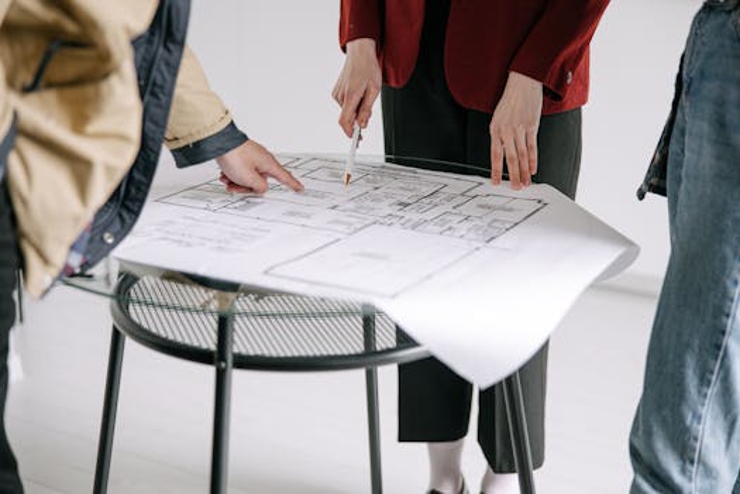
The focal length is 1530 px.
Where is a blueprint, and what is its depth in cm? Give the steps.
Pixel: (395, 253)
Opposite edges: (141, 219), (619, 270)
Span in pixels = √((619 − 141)² + (270 − 219)²) = 481 px
Actual span ≈ 71.5 cm
Distance from the camera = focal length × actual span / span in pixels = 1530 × 71.5 / 481 = 227.4 cm
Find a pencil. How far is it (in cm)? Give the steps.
Pixel: (351, 155)
Opposite edges: (346, 185), (355, 122)
Span in pixels = √((355 − 346)² + (185 − 122)²) = 64 px
Actual span ≈ 11.2 cm
Distance from the camera = focal length × actual span / span in pixels = 1530 × 11.2 / 64 = 267.8 cm
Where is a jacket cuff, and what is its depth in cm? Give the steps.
Pixel: (209, 147)
Opposite edges: (175, 161), (243, 133)
Span in pixels = √((243 − 175)² + (161 − 133)²) = 74 px
Actual span ≈ 11.5 cm
Distance from the camera = focal length × actual span / span in pixels = 1530 × 11.5 / 74 = 237.8 cm
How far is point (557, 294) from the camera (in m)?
2.13
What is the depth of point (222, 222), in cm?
238.3
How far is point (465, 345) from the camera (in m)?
2.01
